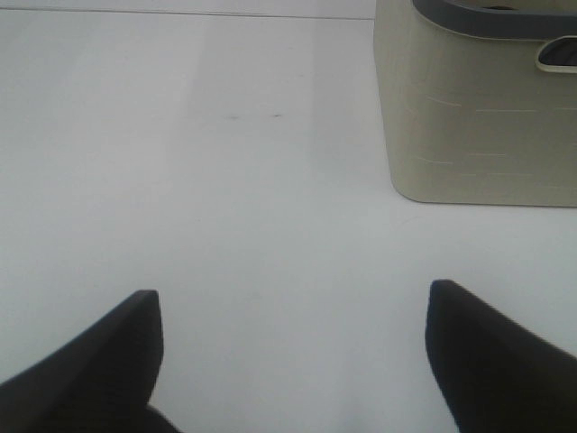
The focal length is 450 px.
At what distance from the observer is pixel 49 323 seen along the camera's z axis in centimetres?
38.0

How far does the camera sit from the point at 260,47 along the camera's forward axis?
0.642 m

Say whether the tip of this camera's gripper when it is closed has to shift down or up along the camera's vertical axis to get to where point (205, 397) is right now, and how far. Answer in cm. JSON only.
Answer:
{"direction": "down", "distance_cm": 11.6}

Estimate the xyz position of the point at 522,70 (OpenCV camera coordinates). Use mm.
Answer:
(166, -92, 323)

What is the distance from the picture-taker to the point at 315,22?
68.4 cm

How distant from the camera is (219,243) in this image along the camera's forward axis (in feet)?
1.409

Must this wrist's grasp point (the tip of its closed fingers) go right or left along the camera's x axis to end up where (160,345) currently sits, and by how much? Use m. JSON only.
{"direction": "left", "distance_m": 0.033}

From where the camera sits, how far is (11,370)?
35.5cm

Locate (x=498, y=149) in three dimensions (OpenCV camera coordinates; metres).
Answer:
(0.179, -0.044, 0.389)

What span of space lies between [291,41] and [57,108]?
0.325m

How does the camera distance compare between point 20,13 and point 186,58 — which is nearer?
point 186,58

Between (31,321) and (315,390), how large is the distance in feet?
0.795

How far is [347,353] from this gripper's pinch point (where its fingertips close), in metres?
0.262

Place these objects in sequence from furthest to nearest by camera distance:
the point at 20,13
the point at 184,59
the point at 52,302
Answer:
1. the point at 20,13
2. the point at 184,59
3. the point at 52,302

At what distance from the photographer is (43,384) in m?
0.075

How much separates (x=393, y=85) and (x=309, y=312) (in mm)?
235

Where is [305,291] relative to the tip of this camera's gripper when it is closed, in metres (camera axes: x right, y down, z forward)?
(0.014, 0.048, 0.276)

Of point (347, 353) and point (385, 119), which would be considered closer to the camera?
point (347, 353)

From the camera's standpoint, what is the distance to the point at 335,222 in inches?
17.51

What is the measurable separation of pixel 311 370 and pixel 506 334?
286 mm

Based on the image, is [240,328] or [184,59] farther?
[184,59]

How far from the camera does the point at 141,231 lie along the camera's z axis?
43.9 centimetres

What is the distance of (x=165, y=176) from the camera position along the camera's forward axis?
485 mm

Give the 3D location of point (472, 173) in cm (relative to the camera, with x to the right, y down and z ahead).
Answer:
(16.9, -2.5, 41.7)

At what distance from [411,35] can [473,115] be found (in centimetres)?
8.0

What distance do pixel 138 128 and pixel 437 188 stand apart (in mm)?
343

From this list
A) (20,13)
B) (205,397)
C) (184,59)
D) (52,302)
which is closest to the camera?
(205,397)
